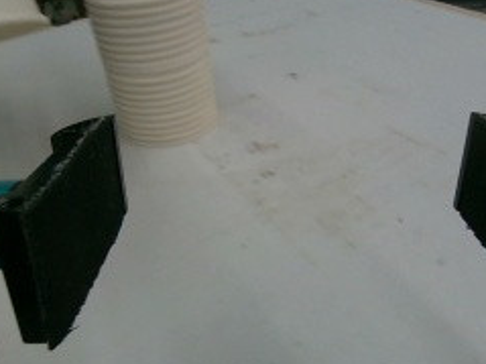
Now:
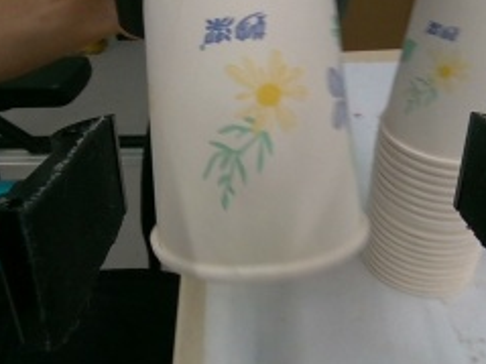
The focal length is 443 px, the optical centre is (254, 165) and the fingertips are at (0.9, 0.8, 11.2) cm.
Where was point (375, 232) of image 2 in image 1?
[117, 101]
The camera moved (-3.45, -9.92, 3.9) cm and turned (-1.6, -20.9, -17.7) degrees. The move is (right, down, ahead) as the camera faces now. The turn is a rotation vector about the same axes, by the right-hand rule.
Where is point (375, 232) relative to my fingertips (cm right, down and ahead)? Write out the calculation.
Match in image 1: (117, 101)
Lens distortion: small
With the camera's turn undone = (117, 101) rotated by (1.6, 20.9, 17.7) degrees = (307, 78)
Parallax in y = 78 - 232 = -154 px
Pixels from centre = 78 - 165 = -87 px
Depth = (focal length * move down - pixels from centre * move ahead) / parallax = (443 * (-9.92) - (-87) * 3.9) / (-154) = (-4394.56 - (-339.3)) / (-154) = -4055.26 / (-154) = 26.3 cm
Right of the camera = (x - centre x) * depth / focal length = (375 - 254) * 26.3 / 443 = 7.2 cm
Down from the camera = (y - centre y) * depth / focal length = (232 - 165) * 26.3 / 443 = 4.0 cm
From the fingertips = (right, down, depth) - fingertips = (7.2, 4.0, 26.3) - (0.9, 0.8, 11.2) = (6.3, 3.2, 15.1) cm
Would closing now pinch that exact spot? no
